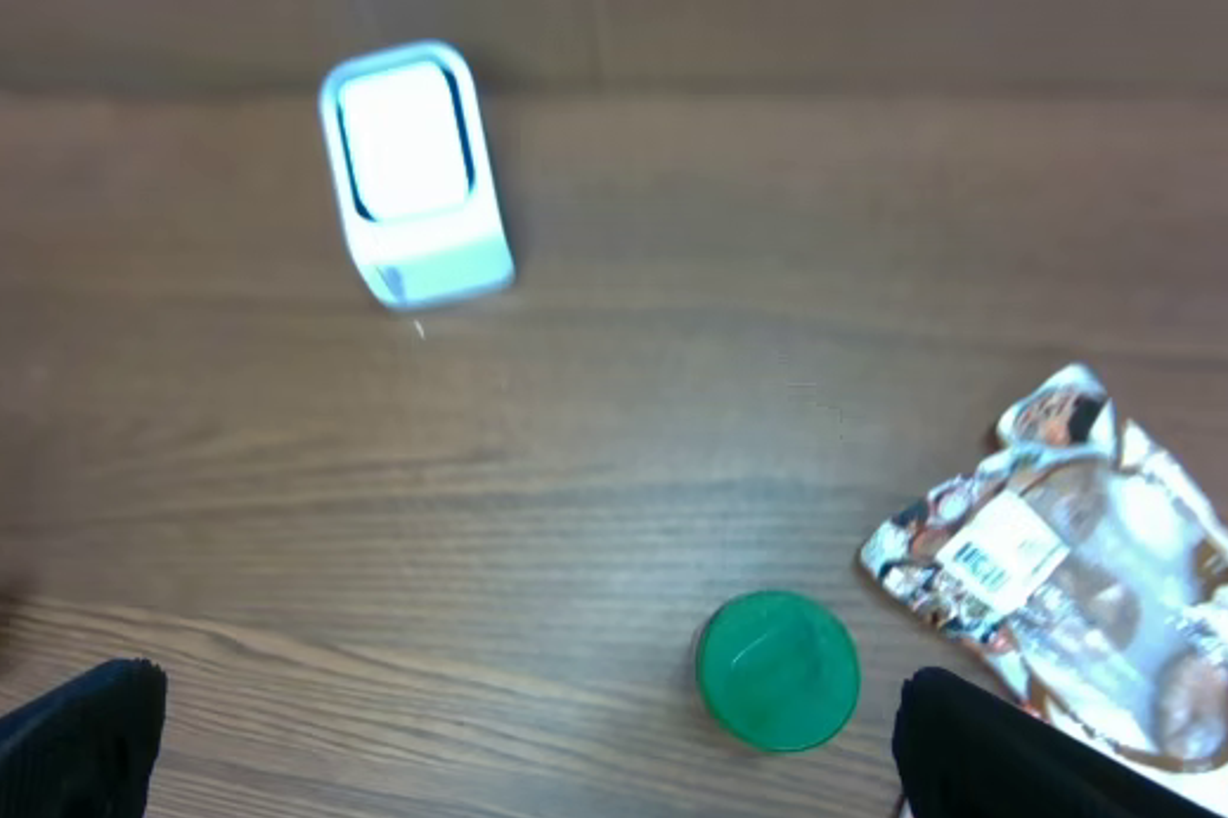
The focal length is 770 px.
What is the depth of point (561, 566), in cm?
42.8
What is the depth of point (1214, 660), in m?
0.345
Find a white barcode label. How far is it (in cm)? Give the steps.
Pixel: (1004, 554)
Endpoints: (968, 588), (1039, 518)
Apparent span = √((1039 − 968)² + (588 − 518)²) = 100 px
True span ≈ 4.9 cm
Distance from the camera = focal length × true span ÷ apparent span = 770 × 4.9 ÷ 100 = 37.7 cm
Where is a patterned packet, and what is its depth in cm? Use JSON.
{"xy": [1068, 563], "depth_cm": 35.5}
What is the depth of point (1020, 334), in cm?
42.1
